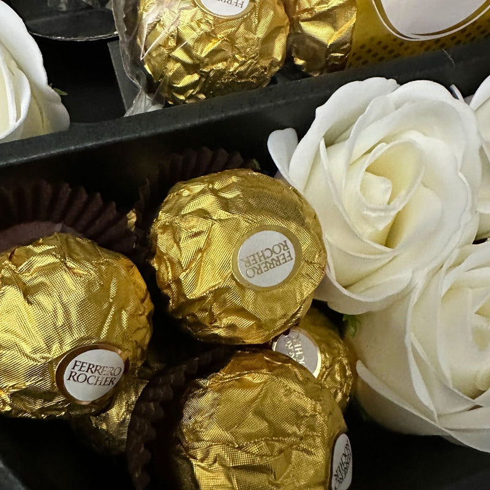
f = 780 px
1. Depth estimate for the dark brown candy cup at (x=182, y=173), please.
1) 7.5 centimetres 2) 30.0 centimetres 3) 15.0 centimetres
3
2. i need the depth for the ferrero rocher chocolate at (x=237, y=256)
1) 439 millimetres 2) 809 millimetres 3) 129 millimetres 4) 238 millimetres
3
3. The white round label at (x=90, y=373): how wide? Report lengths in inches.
0.4 inches.
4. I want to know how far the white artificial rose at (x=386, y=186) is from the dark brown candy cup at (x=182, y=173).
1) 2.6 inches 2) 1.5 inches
2
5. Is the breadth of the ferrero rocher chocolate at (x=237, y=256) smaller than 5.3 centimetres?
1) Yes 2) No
1
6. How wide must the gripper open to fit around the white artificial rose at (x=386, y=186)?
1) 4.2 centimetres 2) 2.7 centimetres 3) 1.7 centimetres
1
